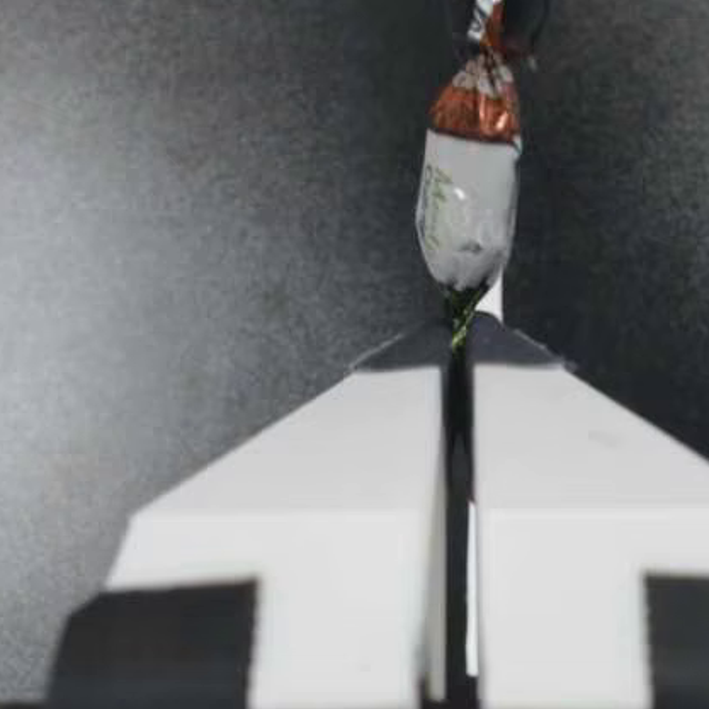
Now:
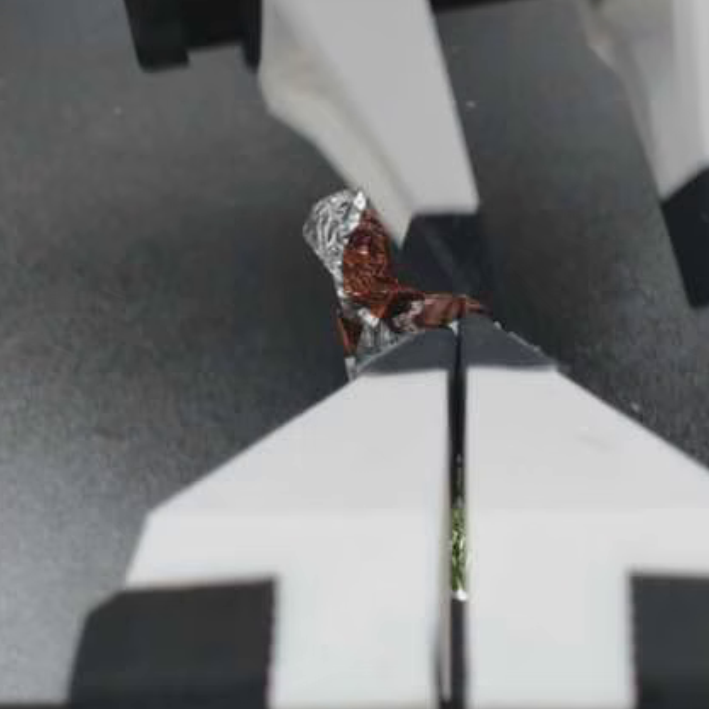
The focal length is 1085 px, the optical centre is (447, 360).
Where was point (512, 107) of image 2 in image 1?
out of view
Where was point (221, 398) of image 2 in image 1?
[300, 134]
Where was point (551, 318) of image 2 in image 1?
[651, 88]
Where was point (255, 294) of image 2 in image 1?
[339, 19]
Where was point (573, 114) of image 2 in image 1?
out of view
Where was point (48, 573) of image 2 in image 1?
[122, 298]
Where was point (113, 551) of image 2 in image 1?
[187, 283]
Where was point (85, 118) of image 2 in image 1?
out of view
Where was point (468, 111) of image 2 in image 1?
out of view
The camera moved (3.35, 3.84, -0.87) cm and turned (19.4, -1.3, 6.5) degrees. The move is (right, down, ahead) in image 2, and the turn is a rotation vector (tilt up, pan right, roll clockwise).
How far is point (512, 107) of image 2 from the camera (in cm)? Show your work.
Same point in image 1: out of view, so can't triangulate
Estimated depth: about 40.1 cm
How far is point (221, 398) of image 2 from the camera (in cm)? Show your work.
Same point in image 1: (300, 134)
Lens distortion: small
Without the rotation = (300, 134) rotated by (-19.4, 1.3, -6.5) degrees = (323, 521)
Shift in y = 521 - 398 = 123 px
Pixels from centre = 521 - 360 = 161 px
Depth = (focal length * move down - pixels from centre * move ahead) / shift = (1085 * 3.84 - 161 * (-0.87)) / 123 = (4166.4 - (-140.07)) / 123 = 4306.47 / 123 = 35.0 cm
